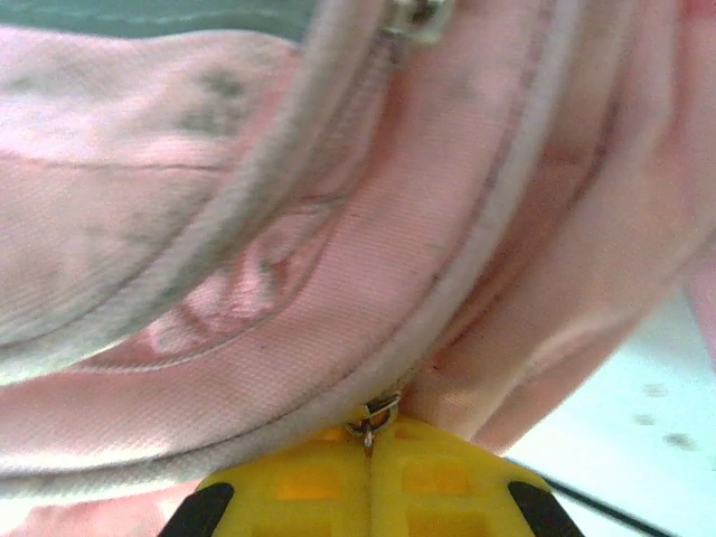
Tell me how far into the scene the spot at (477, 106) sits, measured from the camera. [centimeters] ~9.2 cm
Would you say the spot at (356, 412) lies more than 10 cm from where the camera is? no
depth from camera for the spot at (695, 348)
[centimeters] ~13.3 cm
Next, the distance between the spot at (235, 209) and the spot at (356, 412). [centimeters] ~4.4 cm
